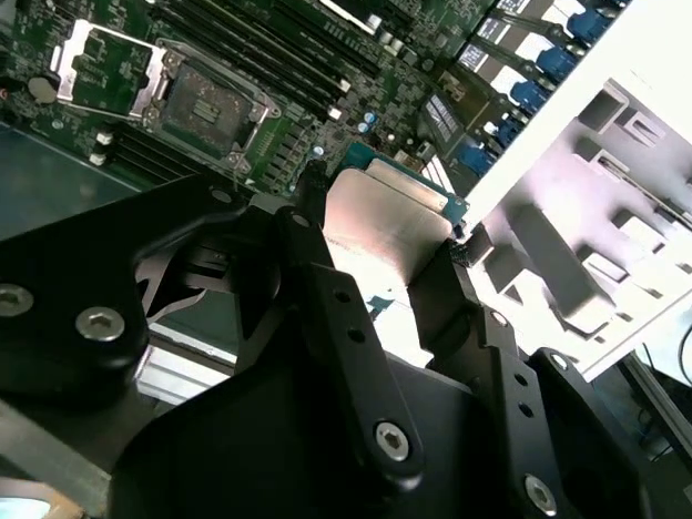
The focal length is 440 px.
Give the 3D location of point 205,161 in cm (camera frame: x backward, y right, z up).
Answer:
(-37.1, -11.9, 8.3)

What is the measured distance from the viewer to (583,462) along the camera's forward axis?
92mm

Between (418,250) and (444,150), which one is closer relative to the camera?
(418,250)

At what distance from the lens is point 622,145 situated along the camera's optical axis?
15.01 inches

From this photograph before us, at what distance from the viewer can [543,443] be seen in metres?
0.079

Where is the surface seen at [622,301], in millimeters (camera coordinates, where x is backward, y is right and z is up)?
(-488, 309, -46)

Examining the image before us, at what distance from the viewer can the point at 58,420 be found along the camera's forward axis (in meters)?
0.058

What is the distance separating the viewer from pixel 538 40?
327 mm

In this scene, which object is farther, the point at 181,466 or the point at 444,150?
the point at 444,150

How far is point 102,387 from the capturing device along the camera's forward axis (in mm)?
60

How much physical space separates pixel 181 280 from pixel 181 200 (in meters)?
0.019

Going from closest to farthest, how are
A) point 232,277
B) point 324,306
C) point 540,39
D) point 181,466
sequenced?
point 181,466 → point 324,306 → point 232,277 → point 540,39

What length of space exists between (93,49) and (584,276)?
39.9 cm

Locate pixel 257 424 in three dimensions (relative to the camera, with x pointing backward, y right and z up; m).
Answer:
(-0.064, -0.013, -0.024)

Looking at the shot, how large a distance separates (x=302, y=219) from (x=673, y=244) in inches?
18.59

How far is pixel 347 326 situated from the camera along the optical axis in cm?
7.8

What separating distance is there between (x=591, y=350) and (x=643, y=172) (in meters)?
0.235

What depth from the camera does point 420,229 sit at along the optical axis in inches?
5.70

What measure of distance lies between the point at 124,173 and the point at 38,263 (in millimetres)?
347

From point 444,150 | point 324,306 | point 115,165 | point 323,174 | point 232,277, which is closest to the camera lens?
point 324,306

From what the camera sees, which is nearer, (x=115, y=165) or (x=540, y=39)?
(x=540, y=39)

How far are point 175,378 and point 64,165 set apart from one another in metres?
0.301

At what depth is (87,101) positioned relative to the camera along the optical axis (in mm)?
342
